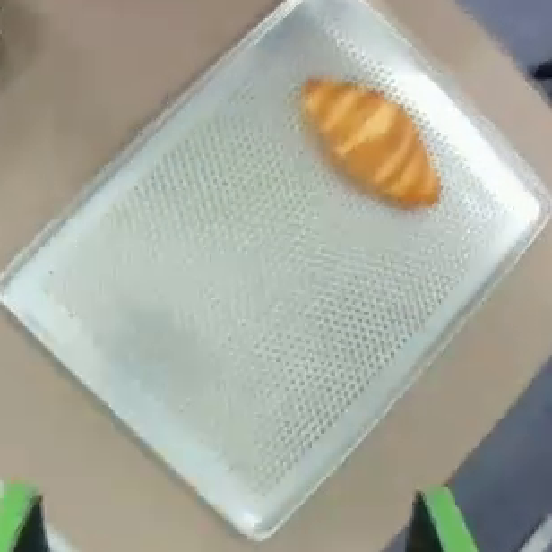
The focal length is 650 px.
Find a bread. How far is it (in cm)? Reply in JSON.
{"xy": [375, 144], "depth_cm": 49.5}
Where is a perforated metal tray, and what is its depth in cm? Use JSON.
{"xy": [248, 305], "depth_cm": 53.0}
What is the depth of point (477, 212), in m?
0.559
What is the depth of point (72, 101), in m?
0.506
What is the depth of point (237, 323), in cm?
52.9
